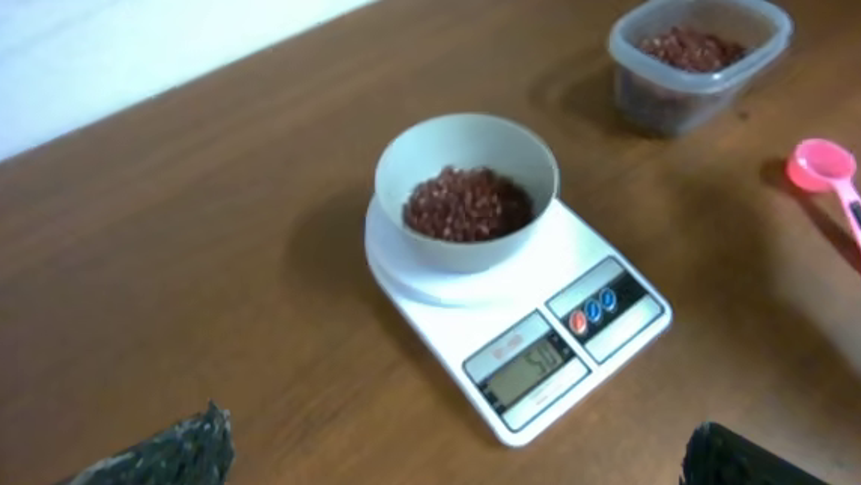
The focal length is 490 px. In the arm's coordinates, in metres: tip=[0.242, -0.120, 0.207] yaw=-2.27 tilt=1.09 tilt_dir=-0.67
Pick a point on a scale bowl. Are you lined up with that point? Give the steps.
Scale bowl: pixel (462, 140)
Going straight down, the gripper lands: below the image
Gap right in the image ≈ -0.010 m
Gap up in the image ≈ 0.266 m
Image right, in the arm's axes = (cos(yaw), sin(yaw)) = (cos(-2.27), sin(-2.27)) = (-0.644, -0.765)
Image up, in the arm's axes = (-sin(yaw), cos(yaw)) = (0.765, -0.644)
Move = gap right × image right + gap up × image up = -0.010 × (-0.644, -0.765) + 0.266 × (0.765, -0.644) = (0.210, -0.164) m
Target = tip + move = (0.242, -0.120) + (0.210, -0.164) = (0.452, -0.284) m
Distance to move = √(0.210² + (-0.164)²) = 0.266 m
Lined up (within 0.02 m)? 0.266 ≥ 0.02, so no
